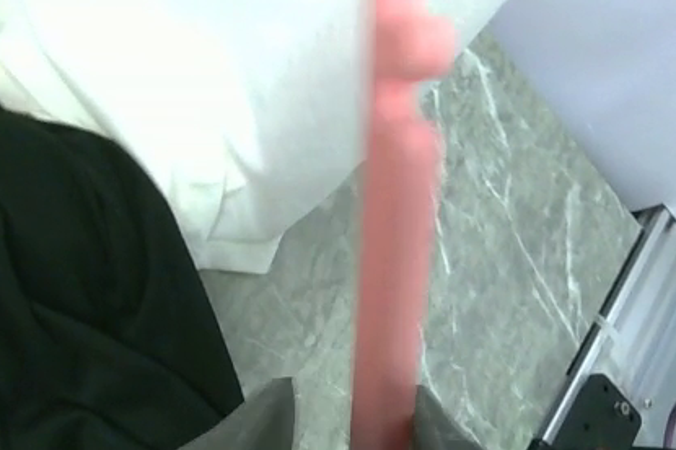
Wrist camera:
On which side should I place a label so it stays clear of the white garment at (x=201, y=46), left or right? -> right
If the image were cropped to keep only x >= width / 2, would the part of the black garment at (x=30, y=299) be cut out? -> yes
